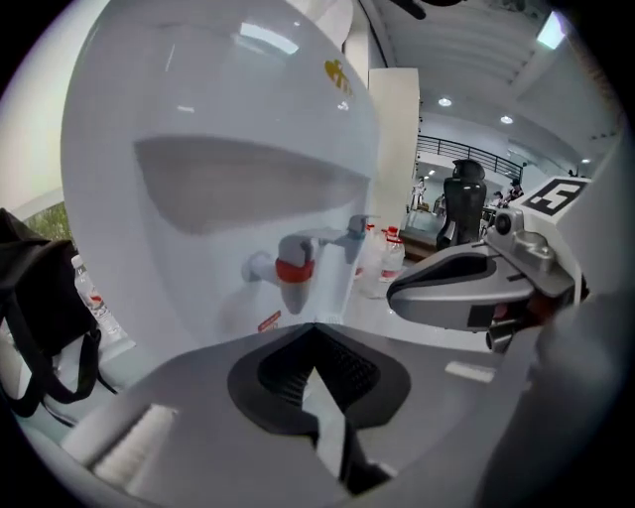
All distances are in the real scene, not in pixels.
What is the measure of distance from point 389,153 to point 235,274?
1346 millimetres

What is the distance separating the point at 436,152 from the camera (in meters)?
4.506

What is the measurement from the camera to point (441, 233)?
1.240 meters

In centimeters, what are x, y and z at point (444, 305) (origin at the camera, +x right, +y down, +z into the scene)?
(7.7, 3.2, 7.1)

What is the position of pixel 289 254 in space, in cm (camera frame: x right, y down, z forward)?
(-1.7, 0.1, 9.0)

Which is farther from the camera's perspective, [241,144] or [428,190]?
[428,190]

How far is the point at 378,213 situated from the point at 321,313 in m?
1.132

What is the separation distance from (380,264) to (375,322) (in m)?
0.377

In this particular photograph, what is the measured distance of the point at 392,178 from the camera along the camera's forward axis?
1038 millimetres

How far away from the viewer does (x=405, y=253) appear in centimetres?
177.1

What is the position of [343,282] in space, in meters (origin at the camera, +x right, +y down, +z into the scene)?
(0.053, 0.059, 0.285)

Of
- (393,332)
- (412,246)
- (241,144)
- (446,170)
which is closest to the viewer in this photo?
(241,144)

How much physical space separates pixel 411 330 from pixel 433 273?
0.978 m

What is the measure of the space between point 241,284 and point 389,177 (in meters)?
1.297

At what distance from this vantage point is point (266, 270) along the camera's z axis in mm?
108

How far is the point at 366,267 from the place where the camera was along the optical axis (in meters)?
1.008

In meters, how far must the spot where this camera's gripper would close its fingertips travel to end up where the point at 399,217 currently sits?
1.237

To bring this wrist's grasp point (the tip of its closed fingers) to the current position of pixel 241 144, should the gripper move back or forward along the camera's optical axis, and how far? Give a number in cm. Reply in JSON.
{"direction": "back", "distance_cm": 4.9}

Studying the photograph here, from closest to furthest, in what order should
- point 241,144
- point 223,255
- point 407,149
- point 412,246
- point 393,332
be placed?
1. point 241,144
2. point 223,255
3. point 393,332
4. point 407,149
5. point 412,246

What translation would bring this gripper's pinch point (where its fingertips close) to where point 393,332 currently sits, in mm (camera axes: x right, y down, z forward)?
(453, 432, 668)

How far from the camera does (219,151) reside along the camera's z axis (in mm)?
58

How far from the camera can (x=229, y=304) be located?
0.329 feet

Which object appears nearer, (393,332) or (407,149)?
(393,332)

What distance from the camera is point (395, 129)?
2.912 feet

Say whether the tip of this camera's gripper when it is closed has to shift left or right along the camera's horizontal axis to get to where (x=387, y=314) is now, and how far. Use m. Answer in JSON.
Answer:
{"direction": "right", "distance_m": 0.463}

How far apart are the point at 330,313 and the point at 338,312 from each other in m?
0.019
